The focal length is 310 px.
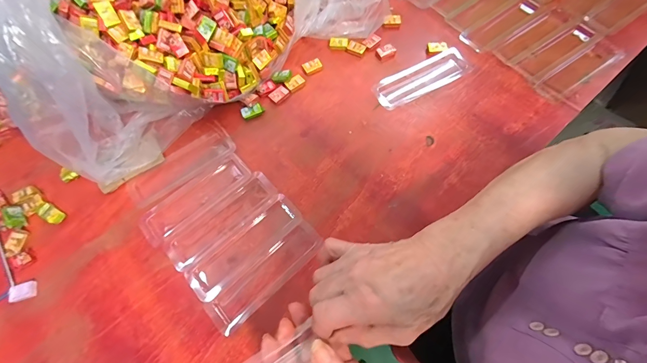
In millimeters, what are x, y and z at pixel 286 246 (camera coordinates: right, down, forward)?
(-42, 74, 350)

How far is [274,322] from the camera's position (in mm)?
319

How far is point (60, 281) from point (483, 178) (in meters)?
0.51

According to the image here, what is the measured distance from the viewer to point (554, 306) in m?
0.29

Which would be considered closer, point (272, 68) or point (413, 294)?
point (413, 294)

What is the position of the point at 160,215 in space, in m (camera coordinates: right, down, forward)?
(-0.197, 0.041, 0.371)

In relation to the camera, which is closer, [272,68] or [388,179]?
[388,179]

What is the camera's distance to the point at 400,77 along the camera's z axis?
42.2cm

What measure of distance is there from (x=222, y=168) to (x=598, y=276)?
39.3 cm

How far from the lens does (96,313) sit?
33.7 centimetres

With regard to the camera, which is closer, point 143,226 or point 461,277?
point 461,277

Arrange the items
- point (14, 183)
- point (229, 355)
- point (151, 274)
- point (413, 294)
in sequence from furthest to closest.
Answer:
point (14, 183) → point (151, 274) → point (229, 355) → point (413, 294)

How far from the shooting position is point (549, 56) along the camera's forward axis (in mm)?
425

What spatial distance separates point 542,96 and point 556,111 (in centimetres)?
2.8

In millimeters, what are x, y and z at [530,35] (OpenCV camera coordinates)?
(297, -210, 440)

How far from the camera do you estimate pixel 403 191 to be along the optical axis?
365mm

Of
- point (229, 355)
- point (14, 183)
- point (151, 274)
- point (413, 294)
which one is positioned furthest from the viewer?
point (14, 183)

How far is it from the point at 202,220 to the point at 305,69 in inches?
9.74

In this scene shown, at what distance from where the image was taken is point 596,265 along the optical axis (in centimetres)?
26.1

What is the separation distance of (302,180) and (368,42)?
0.23 metres

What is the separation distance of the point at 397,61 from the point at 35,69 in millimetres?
399

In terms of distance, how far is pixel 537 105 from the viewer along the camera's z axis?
1.315ft

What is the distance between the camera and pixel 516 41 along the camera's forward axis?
1.434 feet
